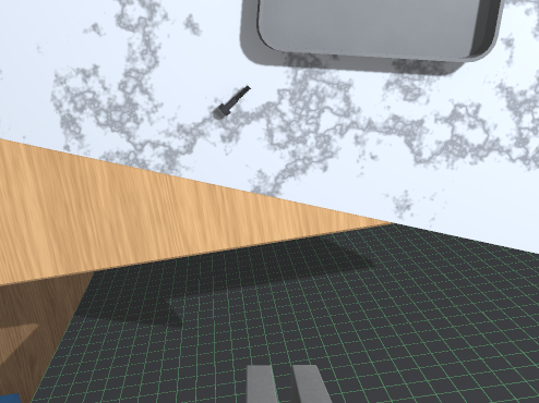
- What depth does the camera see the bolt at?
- roughly 313 millimeters
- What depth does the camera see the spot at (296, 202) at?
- roughly 334 millimeters
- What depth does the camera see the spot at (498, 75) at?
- roughly 314 millimeters
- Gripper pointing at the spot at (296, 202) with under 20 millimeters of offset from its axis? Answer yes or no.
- no
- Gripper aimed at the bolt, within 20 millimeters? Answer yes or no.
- no
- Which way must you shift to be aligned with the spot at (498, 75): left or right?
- right
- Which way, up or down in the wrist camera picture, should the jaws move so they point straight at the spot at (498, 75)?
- up
